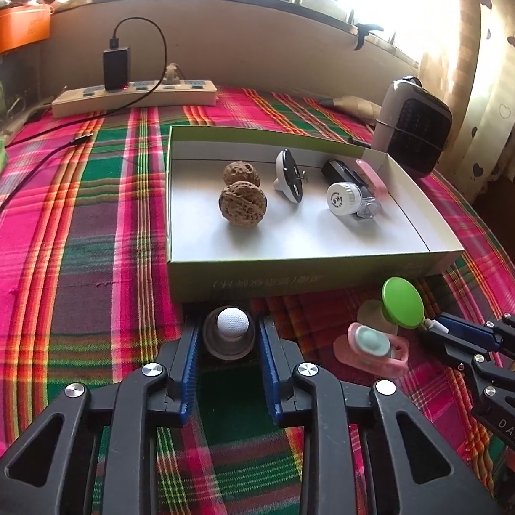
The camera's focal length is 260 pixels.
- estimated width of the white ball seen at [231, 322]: 1.4 cm
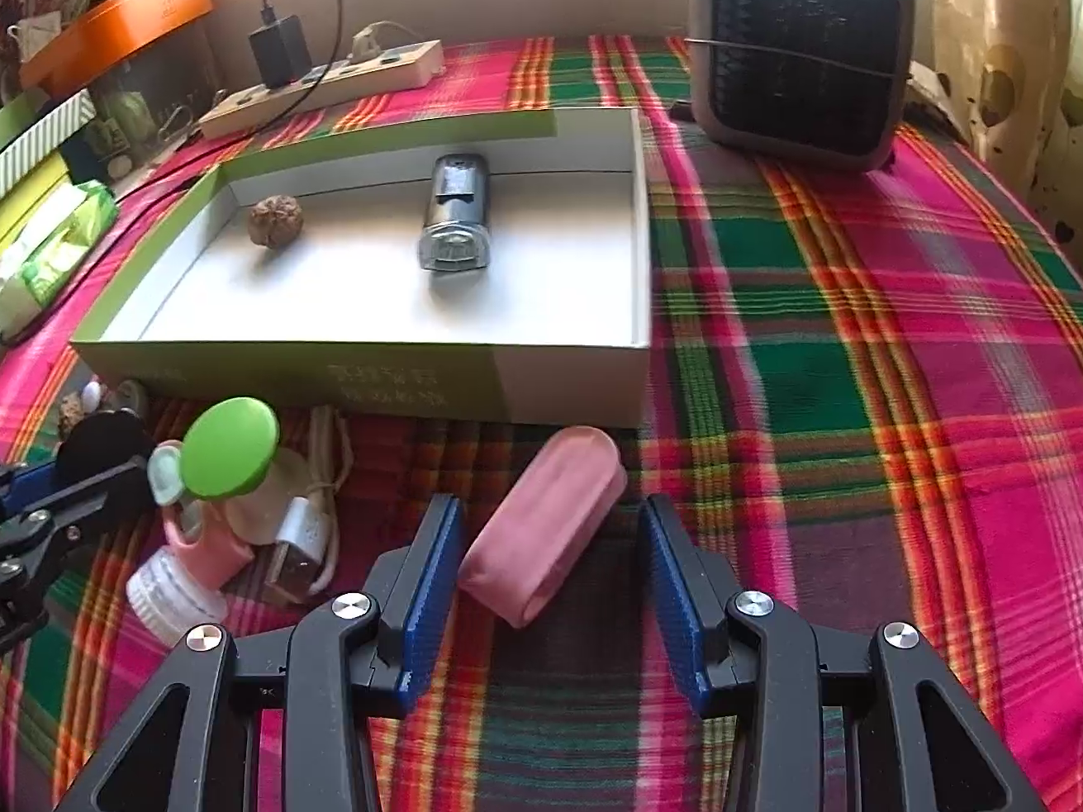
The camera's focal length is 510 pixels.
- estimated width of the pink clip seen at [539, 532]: 2.1 cm
